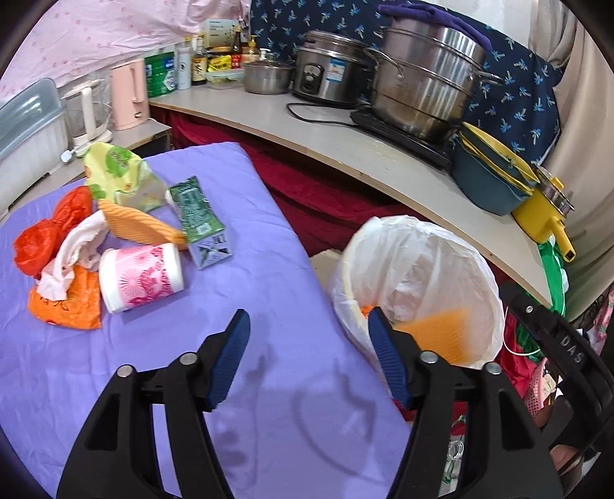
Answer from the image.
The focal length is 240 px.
what is distance of the yellow-green bag at column 119, row 175 to the camera
A) 24.9 centimeters
B) 15.0 centimeters
C) 9.0 centimeters
A
What depth does the camera see the pink flowered cup at column 142, row 278 at?
A) 2.1 centimeters
B) 18.0 centimeters
C) 4.3 centimeters
D) 8.8 centimeters
B
Tell me the depth offset from the orange ribbed wrapper at column 138, row 225 to the wooden counter at column 345, row 154.
A) 22.1 centimeters
B) 10.8 centimeters
A
Of the steel steamer pot at column 426, row 81 and the rice cooker at column 326, row 69, which has the smaller depth?
A) the rice cooker
B) the steel steamer pot
B
Guess how far the surface at column 266, row 293 is from the lens.
A) 47.9 centimeters
B) 25.2 centimeters
B
What depth would a depth sensor at the camera report for the surface at column 263, row 235?
A) 147.9 centimeters
B) 30.7 centimeters
C) 67.4 centimeters
D) 324.3 centimeters
B
Where along the depth axis is the surface at column 185, row 275, counting from the camera?
A) 11.5 centimeters
B) 5.4 centimeters
C) 24.3 centimeters
C
What's the range from the camera to the surface at column 315, row 109?
A) 131.2 centimeters
B) 62.4 centimeters
C) 90.5 centimeters
D) 43.0 centimeters
B
